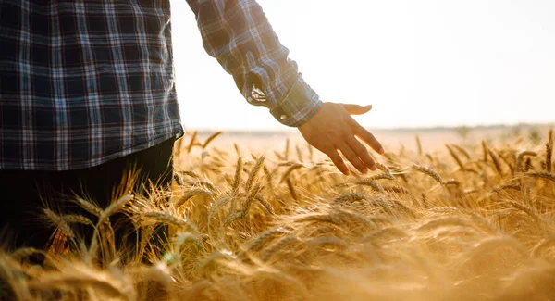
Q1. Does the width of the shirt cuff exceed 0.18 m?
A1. nope

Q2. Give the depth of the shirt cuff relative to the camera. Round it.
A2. 1.5 m

